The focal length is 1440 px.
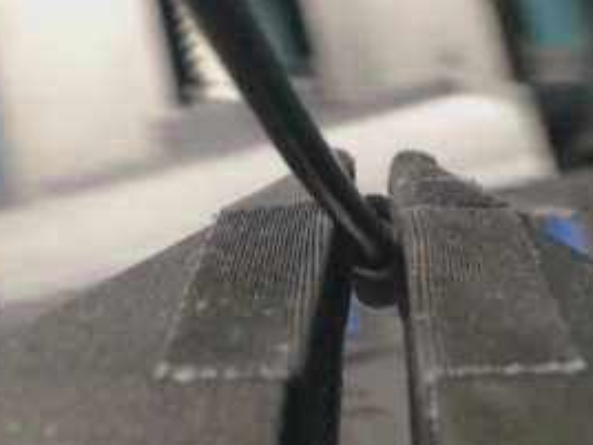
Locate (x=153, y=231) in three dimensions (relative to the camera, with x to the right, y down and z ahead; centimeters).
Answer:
(-2.5, 0.1, 25.4)

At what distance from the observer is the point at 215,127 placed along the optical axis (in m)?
0.261

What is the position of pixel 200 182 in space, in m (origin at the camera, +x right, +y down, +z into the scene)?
(-0.017, -0.007, 0.254)

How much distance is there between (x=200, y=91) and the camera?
28.1 centimetres

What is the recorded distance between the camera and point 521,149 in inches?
9.75

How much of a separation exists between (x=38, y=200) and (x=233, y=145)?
0.036m

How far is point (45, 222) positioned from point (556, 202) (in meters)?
0.090

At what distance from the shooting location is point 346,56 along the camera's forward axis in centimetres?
28.1

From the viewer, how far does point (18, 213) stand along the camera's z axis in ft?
0.846

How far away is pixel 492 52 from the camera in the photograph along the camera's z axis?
27.7 centimetres

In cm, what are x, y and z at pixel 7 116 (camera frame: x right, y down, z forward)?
(-5.7, -2.1, 28.8)

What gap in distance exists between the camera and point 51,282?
0.840 ft

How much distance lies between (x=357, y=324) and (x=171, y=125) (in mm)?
51

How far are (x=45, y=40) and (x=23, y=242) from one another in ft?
0.167

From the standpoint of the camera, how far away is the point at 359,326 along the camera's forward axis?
0.807 ft

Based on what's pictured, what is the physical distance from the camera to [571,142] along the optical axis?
0.291 metres
